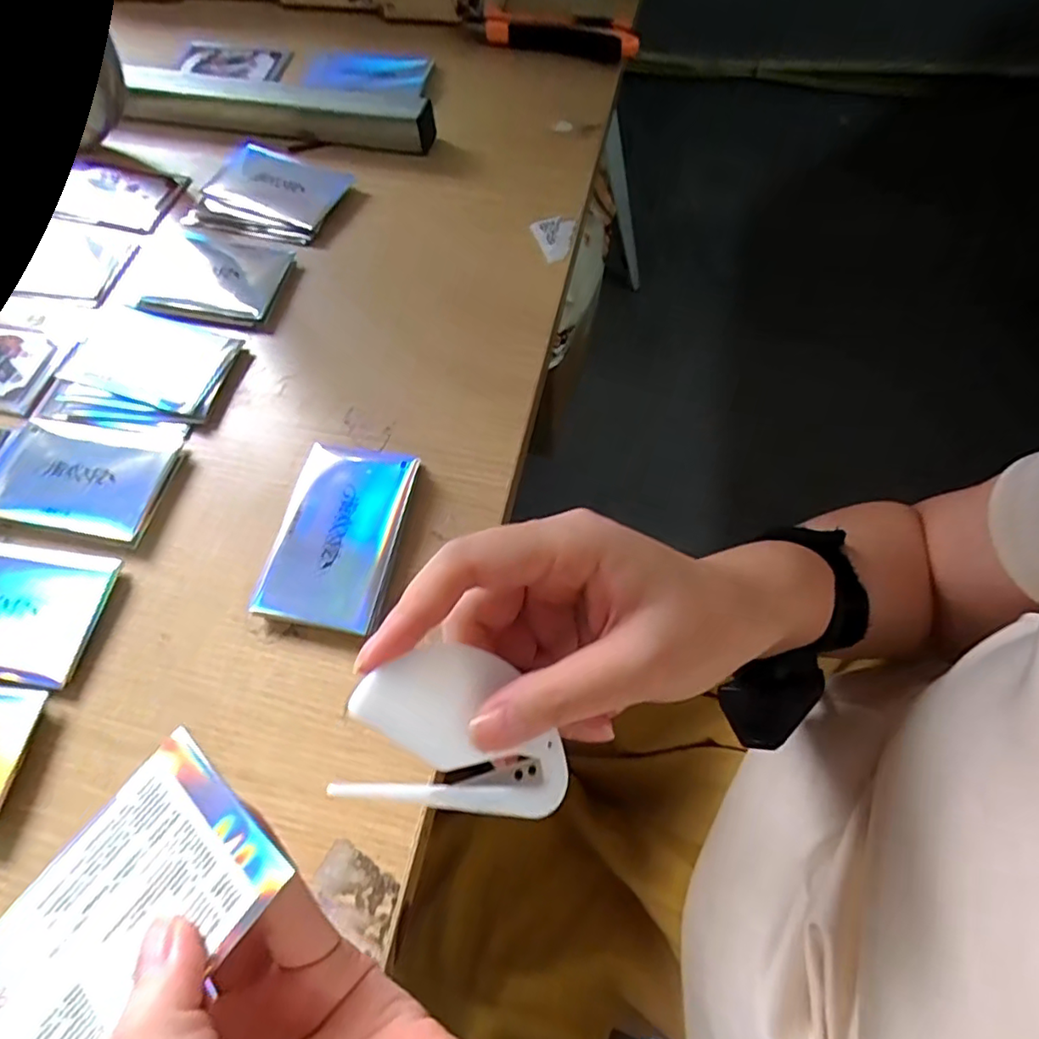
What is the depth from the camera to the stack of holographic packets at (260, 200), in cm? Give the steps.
Opposite edges: (188, 216), (352, 178)
Physical size across the view ≈ 12.0 cm
Size in pixels = √((352 − 188)² + (216 − 178)²) = 168 px
Focal length ≈ 580 px
Depth = focal length × physical size ÷ size in pixels = 580 × 12.0 ÷ 168 = 41.4 cm
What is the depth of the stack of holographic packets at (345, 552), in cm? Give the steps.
Opposite edges: (358, 448), (308, 626)
Physical size across the view ≈ 9.4 cm
Size in pixels = √((358 − 308)² + (626 − 448)²) = 185 px
Depth = focal length × physical size ÷ size in pixels = 580 × 9.4 ÷ 185 = 29.5 cm
